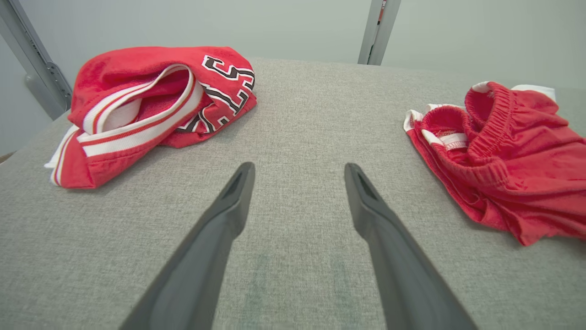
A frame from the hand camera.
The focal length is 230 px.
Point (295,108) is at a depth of 10.4 inches.
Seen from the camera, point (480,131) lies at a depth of 7.8 inches.
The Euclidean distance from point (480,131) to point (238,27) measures 24.8 inches.
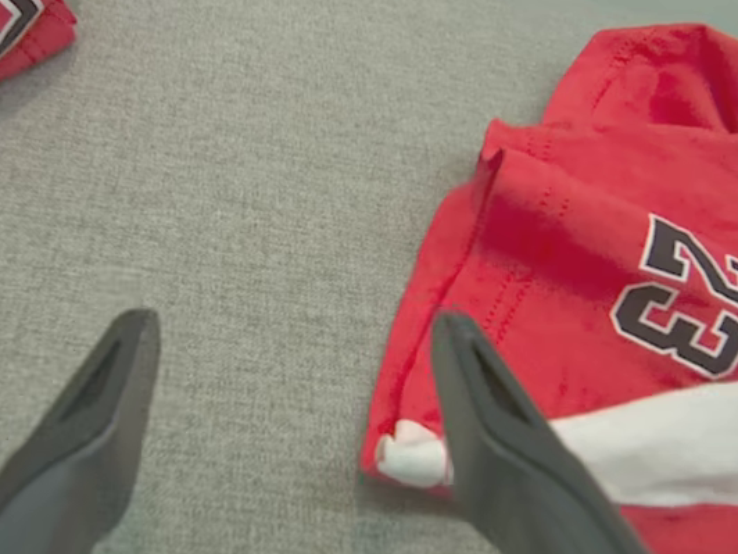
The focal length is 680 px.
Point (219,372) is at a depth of 6.0 inches.
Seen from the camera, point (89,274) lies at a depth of 6.2 inches.
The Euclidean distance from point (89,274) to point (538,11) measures 11.2 inches.
